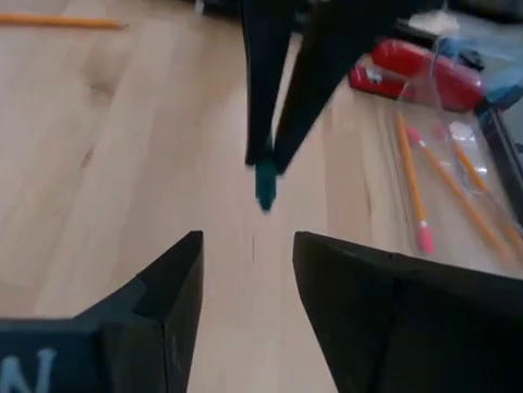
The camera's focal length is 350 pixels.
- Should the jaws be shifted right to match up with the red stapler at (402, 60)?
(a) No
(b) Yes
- (b) Yes
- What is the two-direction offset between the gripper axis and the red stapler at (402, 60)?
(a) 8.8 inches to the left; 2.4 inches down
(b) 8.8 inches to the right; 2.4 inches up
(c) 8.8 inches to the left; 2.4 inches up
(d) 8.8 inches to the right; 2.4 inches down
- (b) 8.8 inches to the right; 2.4 inches up
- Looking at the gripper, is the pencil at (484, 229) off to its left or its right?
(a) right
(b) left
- (a) right
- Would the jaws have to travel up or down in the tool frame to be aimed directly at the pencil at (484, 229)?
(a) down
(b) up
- (a) down
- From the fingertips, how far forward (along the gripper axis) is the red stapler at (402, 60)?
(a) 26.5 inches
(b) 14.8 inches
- (b) 14.8 inches
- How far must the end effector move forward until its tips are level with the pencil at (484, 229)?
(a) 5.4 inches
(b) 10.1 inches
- (b) 10.1 inches
